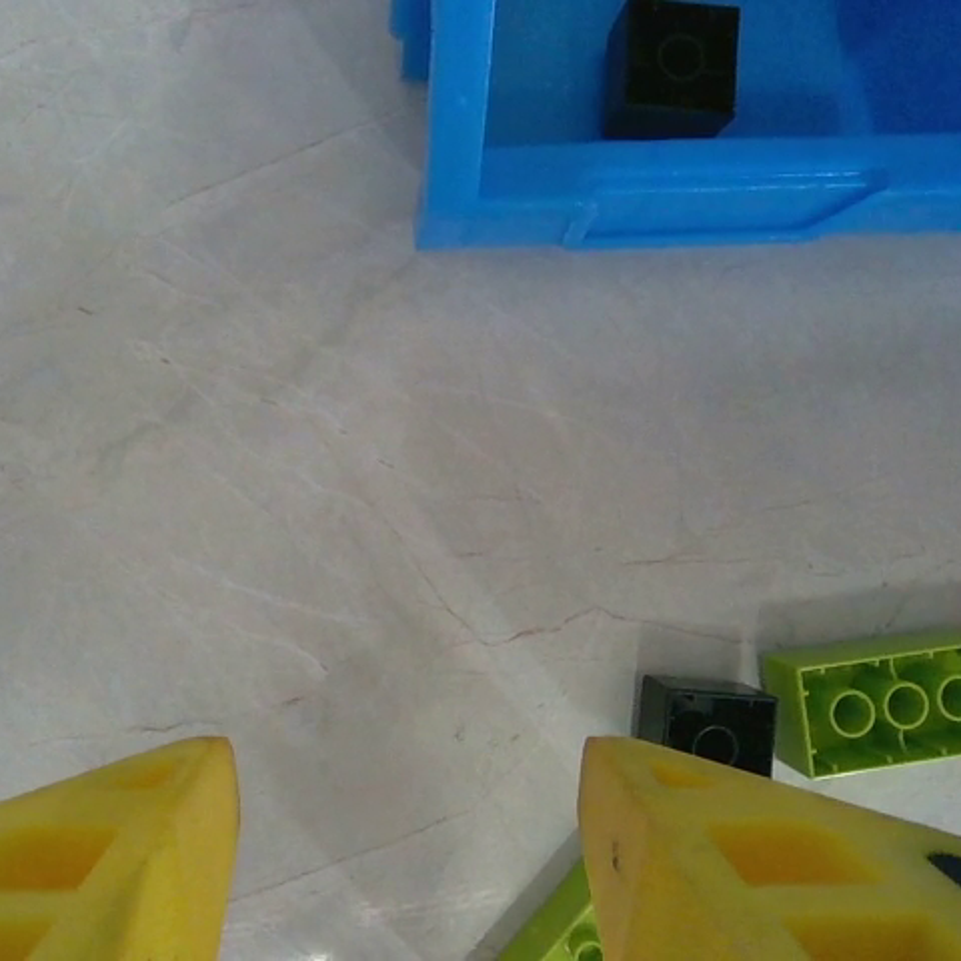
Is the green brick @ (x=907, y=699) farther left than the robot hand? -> No
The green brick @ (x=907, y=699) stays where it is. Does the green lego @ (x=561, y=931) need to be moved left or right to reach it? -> Right
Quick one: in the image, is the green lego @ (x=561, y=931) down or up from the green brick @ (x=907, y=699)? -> Down
